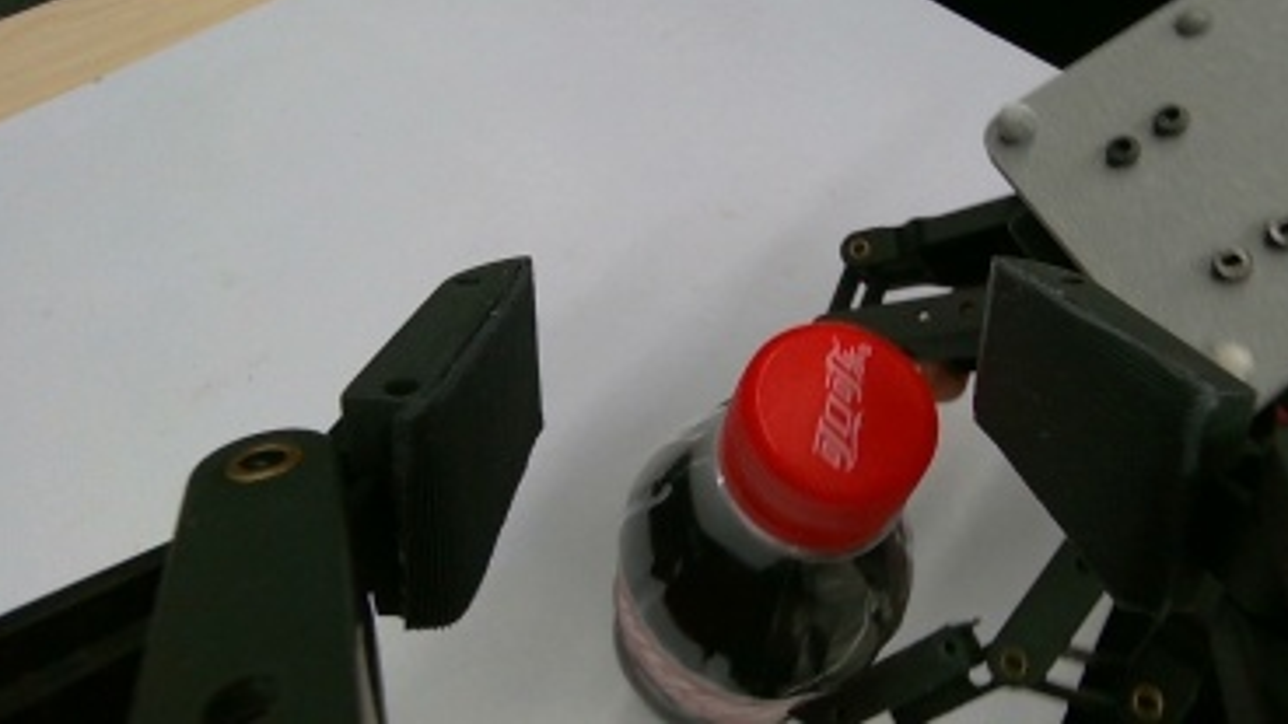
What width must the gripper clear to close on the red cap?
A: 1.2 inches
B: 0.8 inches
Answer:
A
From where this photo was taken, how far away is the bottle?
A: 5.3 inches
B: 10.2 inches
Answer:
A
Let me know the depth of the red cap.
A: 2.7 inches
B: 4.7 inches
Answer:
B
